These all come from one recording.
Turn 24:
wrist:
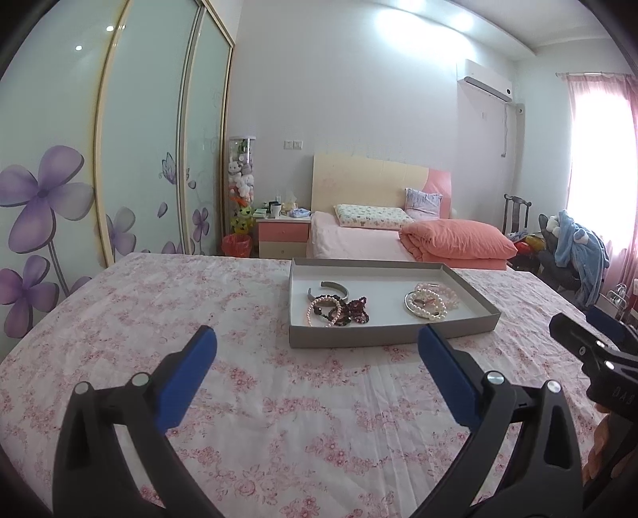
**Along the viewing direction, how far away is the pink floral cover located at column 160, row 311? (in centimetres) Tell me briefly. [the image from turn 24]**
Roughly 31.3 centimeters.

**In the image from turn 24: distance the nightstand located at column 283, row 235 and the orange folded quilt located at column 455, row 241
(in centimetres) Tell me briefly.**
Estimated: 137.5 centimeters.

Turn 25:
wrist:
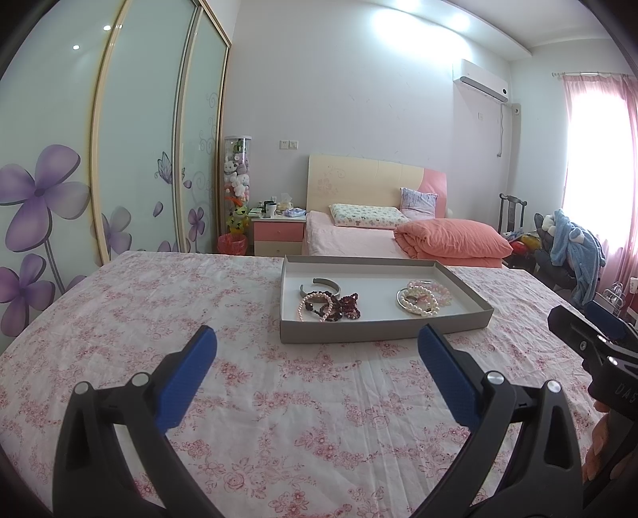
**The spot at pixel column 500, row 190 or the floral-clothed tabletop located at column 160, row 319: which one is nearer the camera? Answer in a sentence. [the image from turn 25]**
The floral-clothed tabletop located at column 160, row 319 is the nearer one.

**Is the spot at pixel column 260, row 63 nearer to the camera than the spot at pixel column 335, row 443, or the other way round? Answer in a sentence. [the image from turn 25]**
The spot at pixel column 335, row 443 is nearer the lens.

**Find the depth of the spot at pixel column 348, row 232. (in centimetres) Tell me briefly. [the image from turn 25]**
179.1 centimeters, roughly.

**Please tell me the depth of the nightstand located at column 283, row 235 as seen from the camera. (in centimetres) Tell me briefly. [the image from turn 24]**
Estimated at 208.6 centimeters.

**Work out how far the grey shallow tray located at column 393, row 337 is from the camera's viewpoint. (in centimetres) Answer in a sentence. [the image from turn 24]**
It's about 28.5 centimeters away.

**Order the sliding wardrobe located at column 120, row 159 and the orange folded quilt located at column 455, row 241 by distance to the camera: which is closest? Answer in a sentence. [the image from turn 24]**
It looks like the sliding wardrobe is nearer.

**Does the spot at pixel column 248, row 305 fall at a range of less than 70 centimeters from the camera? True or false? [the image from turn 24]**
true

